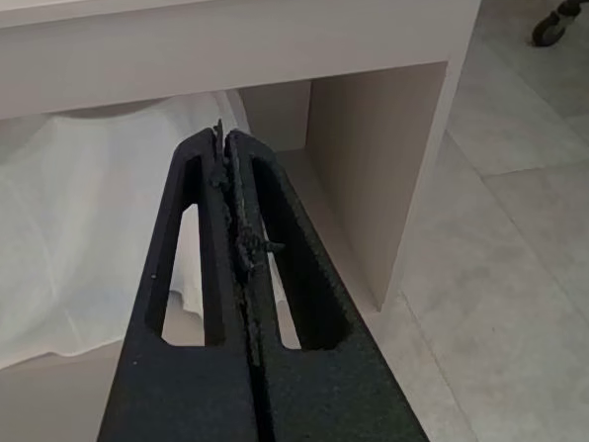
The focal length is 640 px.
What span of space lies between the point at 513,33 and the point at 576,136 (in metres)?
0.469

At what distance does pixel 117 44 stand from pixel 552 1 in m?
2.050

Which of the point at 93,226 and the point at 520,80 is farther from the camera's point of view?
the point at 520,80

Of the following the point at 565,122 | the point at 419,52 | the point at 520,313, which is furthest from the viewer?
the point at 565,122

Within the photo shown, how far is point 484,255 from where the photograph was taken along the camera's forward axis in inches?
58.28

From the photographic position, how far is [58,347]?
0.783 metres

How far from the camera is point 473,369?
51.22 inches

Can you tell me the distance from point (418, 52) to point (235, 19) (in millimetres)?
174

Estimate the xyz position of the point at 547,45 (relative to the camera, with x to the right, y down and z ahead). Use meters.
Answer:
(0.732, -0.520, 2.039)

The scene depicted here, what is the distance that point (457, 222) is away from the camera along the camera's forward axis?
5.028 ft

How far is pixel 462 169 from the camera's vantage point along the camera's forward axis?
1.646 m

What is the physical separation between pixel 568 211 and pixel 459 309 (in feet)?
1.341

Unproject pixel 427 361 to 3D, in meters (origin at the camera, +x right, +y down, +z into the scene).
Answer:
(0.242, 0.263, 1.298)

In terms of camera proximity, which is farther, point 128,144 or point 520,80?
point 520,80

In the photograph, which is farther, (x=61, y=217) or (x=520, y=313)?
(x=520, y=313)

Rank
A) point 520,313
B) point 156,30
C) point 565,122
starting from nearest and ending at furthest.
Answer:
1. point 156,30
2. point 520,313
3. point 565,122

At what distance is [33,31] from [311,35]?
227 mm

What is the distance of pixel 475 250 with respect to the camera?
1486 millimetres

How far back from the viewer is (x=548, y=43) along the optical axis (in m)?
2.040

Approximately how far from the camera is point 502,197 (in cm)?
159.8

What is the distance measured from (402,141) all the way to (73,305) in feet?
1.414

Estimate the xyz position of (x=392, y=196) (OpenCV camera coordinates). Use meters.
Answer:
(0.109, -0.030, 0.778)

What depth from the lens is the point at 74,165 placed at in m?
0.668
